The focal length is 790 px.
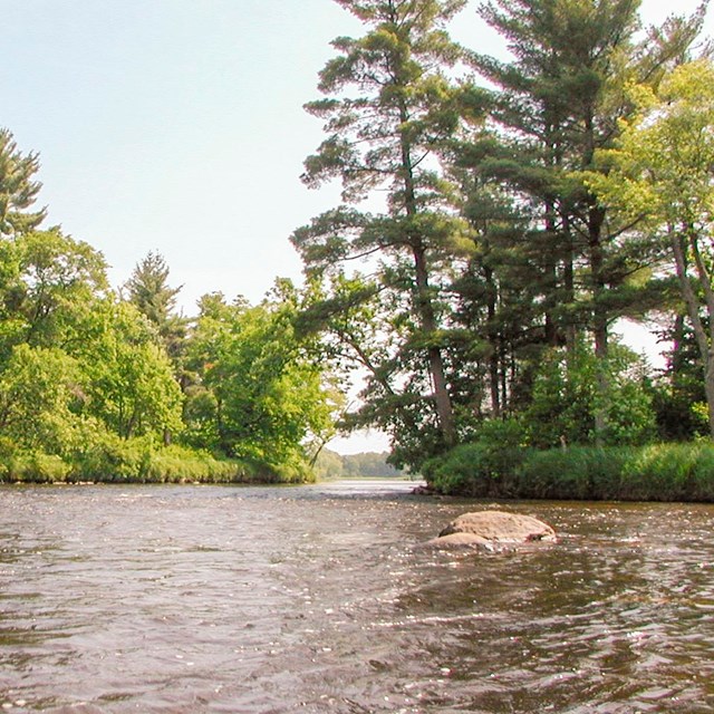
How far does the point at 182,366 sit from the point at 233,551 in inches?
2366

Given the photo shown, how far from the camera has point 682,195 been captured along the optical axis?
78.0 feet

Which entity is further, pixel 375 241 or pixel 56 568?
pixel 375 241

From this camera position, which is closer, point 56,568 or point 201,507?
point 56,568

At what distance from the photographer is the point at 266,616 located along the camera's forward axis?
6758mm

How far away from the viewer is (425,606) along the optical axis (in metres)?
7.24

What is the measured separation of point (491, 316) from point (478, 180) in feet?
19.3

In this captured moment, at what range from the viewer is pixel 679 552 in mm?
10680

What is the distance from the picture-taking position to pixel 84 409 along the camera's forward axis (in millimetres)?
48500

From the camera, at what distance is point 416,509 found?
66.1 ft

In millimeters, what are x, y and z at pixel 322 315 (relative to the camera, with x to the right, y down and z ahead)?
(-1456, -1790, 33594)

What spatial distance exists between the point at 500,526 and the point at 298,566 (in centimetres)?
384

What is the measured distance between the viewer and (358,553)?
10.8 meters

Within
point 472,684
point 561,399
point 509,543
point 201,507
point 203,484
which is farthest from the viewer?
point 203,484

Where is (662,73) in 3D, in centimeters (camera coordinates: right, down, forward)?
(1131, -1052, 2911)

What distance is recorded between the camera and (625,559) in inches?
397

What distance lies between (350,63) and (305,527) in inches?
954

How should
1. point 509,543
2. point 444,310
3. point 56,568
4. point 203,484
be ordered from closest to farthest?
point 56,568, point 509,543, point 444,310, point 203,484

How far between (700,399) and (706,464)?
8.14 m

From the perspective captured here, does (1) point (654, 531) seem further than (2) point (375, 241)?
No

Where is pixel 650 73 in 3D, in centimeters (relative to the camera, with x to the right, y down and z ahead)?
(1100, -1062, 2938)

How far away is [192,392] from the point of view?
64.8 meters

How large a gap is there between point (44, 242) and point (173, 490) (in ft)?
70.2
